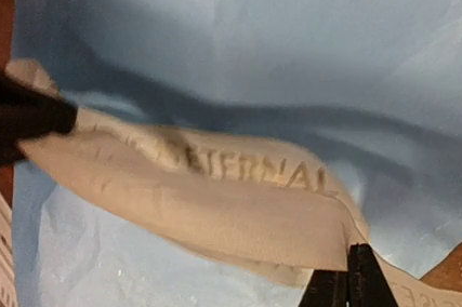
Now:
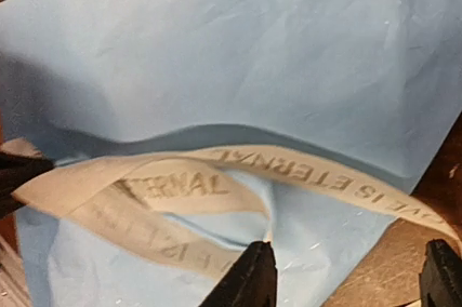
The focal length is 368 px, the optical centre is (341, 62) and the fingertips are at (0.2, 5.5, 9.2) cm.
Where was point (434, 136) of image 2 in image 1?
out of view
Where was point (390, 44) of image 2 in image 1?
out of view
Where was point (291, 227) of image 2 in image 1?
[375, 232]
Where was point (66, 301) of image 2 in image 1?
[53, 259]
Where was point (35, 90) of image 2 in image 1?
[87, 10]
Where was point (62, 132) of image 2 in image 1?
[109, 71]
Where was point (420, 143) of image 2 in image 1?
out of view
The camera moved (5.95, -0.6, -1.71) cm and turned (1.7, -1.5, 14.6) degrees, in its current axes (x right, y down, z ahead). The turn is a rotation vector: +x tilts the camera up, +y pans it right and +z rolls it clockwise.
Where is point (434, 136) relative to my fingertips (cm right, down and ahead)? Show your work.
Match in image 1: out of view, so can't triangulate
Estimated depth ≈ 16.7 cm
Right of the camera ≈ 4.4 cm
Down from the camera ≈ 3.5 cm
From the fingertips = (right, down, depth) − fingertips = (4.4, 3.5, 16.7) − (0.2, 5.5, 9.2) = (4.2, -2.0, 7.5) cm
Between the fingers? no
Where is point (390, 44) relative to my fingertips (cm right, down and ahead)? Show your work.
Match in image 1: out of view, so can't triangulate
Estimated depth ≈ 13.7 cm
Right of the camera = (x − centre x) × depth ÷ focal length = (390 − 341) × 13.7 ÷ 368 = 1.8 cm
Down from the camera = (y − centre y) × depth ÷ focal length = (44 − 62) × 13.7 ÷ 368 = -0.7 cm
From the fingertips = (right, down, depth) − fingertips = (1.8, -0.7, 13.7) − (0.2, 5.5, 9.2) = (1.6, -6.2, 4.5) cm
Between the fingers? no
